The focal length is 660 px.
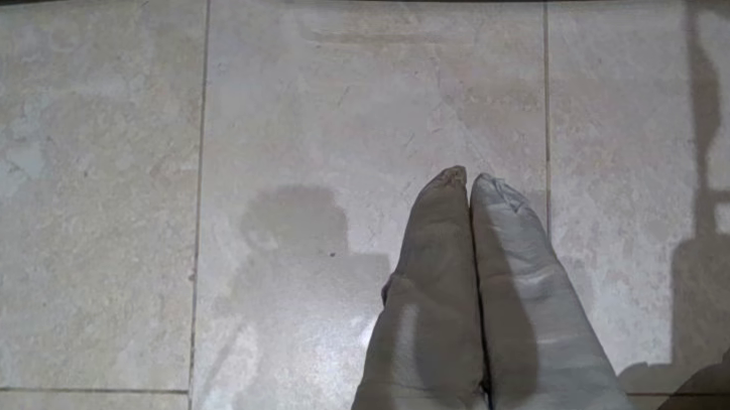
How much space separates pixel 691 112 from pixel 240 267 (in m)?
0.46

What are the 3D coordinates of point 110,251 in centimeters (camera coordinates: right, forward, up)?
(-24.2, 64.9, -4.5)

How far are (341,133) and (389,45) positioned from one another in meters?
0.10

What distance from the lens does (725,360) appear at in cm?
59.6

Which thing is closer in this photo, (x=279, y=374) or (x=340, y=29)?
(x=279, y=374)

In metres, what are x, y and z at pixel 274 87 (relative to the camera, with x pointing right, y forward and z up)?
(-0.087, 0.663, 0.115)

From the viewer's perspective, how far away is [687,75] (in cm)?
63.8

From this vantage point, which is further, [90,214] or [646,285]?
[90,214]

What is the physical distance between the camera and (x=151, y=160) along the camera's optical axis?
0.66 meters

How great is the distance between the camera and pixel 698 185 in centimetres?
62.1

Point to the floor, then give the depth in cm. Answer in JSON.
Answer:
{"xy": [15, 222], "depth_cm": 65.8}

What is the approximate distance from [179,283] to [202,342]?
5.9 centimetres

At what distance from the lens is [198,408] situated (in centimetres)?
62.4

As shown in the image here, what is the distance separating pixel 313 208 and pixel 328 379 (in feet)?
0.53

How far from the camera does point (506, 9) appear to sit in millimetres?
661

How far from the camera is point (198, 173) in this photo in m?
0.66

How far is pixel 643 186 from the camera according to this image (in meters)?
0.62
